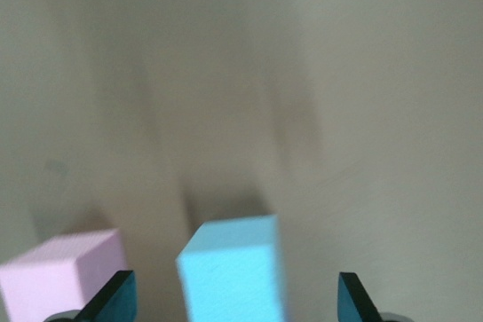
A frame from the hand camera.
### Pushing the pink block near 55,278 rightward: does that bring it nearer the image centre?
[a] no
[b] yes
[b]

### After turning the image a quarter turn clockwise, would the pink block near 55,278 sit below or above the light blue block near 231,266?
[a] below
[b] above
[b]

